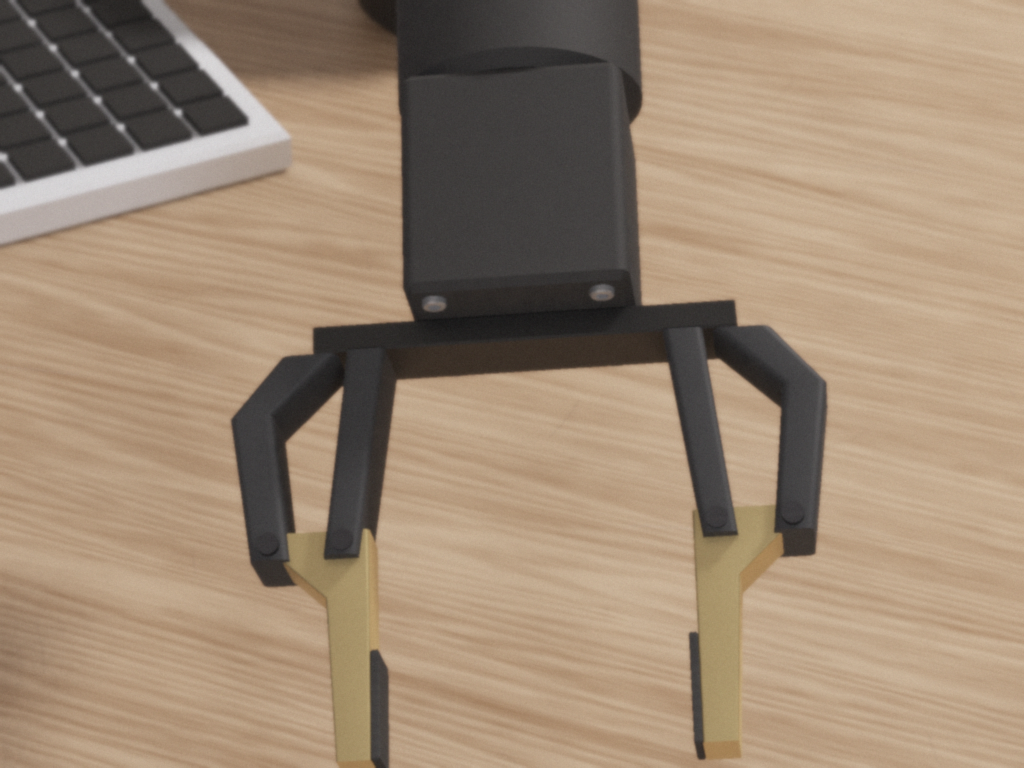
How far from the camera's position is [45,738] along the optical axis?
0.737m

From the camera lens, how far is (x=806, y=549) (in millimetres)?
618

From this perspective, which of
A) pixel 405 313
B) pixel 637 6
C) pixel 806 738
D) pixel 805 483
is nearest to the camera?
pixel 805 483

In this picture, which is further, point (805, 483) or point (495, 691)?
point (495, 691)

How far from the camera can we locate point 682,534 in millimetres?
803

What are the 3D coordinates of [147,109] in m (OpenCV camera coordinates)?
(-0.112, -0.085, 0.950)

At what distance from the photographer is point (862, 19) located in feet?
3.391

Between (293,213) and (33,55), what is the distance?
0.362 ft

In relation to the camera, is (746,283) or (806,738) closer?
(806,738)

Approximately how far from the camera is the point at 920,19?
103.4 centimetres

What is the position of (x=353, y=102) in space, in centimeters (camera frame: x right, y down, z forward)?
(-5.1, -9.0, 98.7)

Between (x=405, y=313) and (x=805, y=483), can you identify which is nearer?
(x=805, y=483)

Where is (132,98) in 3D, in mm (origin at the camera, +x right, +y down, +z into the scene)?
(-118, -88, 955)

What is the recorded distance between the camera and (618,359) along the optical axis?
638 millimetres

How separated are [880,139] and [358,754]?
42.3 cm

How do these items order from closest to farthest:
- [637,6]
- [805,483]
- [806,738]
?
1. [805,483]
2. [637,6]
3. [806,738]

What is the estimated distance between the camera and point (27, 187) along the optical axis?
0.918 meters

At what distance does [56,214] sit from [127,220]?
0.022 m

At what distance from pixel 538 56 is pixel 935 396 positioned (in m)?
0.256

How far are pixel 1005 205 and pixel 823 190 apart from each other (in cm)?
5.5

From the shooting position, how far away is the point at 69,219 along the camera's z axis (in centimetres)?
92.2

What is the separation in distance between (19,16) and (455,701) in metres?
0.351

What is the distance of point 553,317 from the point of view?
24.73 inches
